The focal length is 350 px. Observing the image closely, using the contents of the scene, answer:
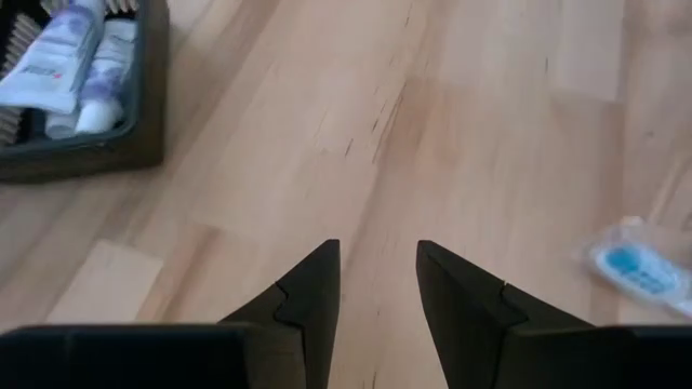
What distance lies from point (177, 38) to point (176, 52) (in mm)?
14

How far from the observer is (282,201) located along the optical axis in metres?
0.20

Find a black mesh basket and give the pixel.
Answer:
(145, 108)

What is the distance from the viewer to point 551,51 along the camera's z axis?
0.24m

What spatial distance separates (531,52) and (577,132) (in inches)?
2.64

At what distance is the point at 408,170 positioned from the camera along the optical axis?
20.7 cm

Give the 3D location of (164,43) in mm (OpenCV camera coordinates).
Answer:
(-123, -104, 233)

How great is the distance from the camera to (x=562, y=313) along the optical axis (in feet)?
0.20

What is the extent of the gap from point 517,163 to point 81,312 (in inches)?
9.92

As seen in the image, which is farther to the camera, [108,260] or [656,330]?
[108,260]

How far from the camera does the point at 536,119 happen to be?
219 millimetres

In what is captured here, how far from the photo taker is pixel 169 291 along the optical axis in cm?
18.1

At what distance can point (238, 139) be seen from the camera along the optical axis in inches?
8.51

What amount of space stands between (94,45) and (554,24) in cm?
31.3

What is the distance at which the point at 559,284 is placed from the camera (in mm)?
180

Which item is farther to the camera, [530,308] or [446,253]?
[446,253]

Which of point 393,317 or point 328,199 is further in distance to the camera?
point 328,199

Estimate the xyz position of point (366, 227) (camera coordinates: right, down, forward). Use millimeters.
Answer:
(9, 16, 194)
